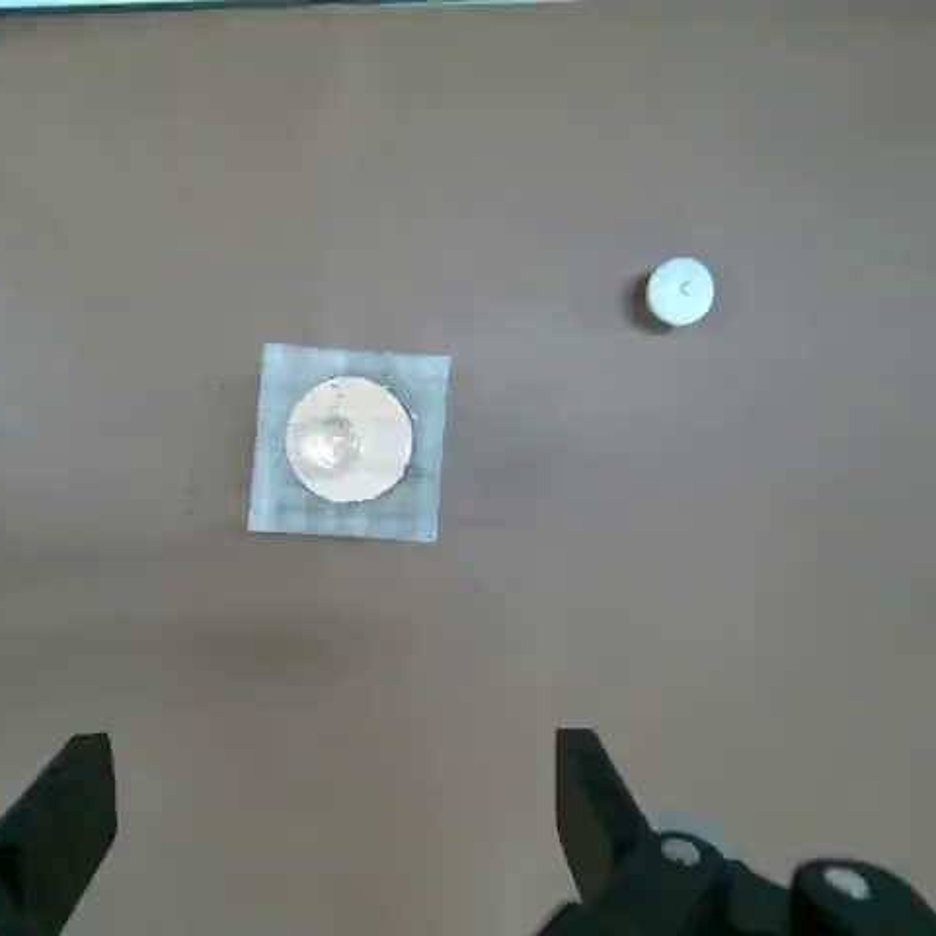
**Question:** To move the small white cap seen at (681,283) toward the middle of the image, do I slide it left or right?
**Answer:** left

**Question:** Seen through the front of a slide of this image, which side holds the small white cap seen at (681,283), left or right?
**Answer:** right

